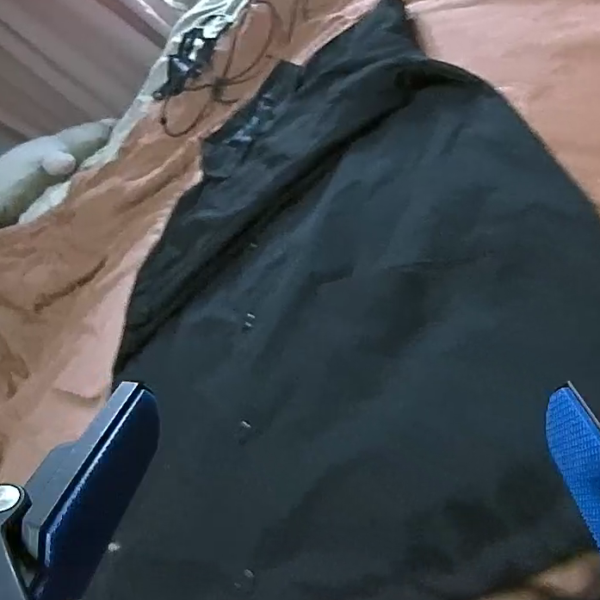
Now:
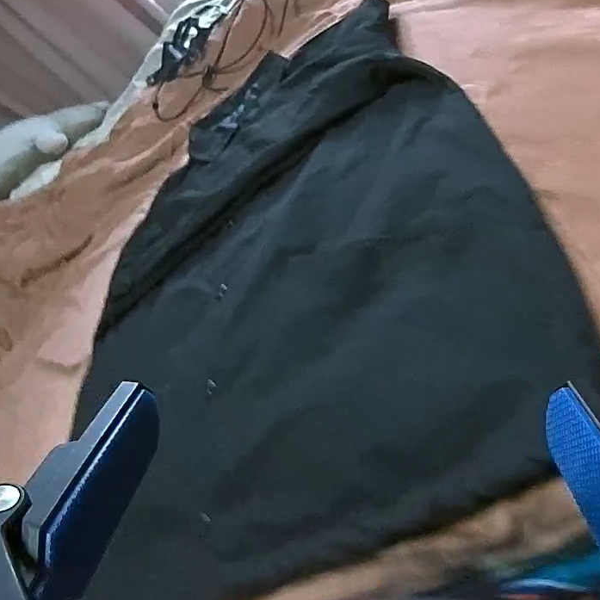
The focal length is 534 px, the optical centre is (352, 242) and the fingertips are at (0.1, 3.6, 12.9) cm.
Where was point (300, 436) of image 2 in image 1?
[352, 489]
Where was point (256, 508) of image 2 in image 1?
[307, 566]
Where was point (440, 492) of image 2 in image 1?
[516, 552]
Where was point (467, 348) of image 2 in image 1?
[535, 386]
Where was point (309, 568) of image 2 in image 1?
out of view
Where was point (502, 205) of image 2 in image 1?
[560, 221]
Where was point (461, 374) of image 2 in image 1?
[532, 416]
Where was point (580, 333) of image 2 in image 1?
out of view
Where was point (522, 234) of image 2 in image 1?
[587, 254]
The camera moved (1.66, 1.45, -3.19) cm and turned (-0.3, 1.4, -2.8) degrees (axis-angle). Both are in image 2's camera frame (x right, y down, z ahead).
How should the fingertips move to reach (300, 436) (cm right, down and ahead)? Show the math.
In image 1: (352, 489)
Lens distortion: too large to triangulate
Depth by eye ≈ 28.9 cm
Right of the camera ≈ -2.9 cm
Down from the camera ≈ 11.0 cm
Offset = (right, down, depth) − fingertips = (-2.9, 11.0, 28.9) − (0.1, 3.6, 12.9) = (-3.0, 7.4, 16.0) cm
Would the fingertips close on that exact spot? no
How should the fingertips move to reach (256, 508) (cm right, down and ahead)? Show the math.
In image 1: (307, 566)
Lens distortion: too large to triangulate
Depth by eye ≈ 27.2 cm
Right of the camera ≈ -5.4 cm
Down from the camera ≈ 15.1 cm
Offset = (right, down, depth) − fingertips = (-5.4, 15.1, 27.2) − (0.1, 3.6, 12.9) = (-5.5, 11.5, 14.3) cm
Would the fingertips close on that exact spot? no
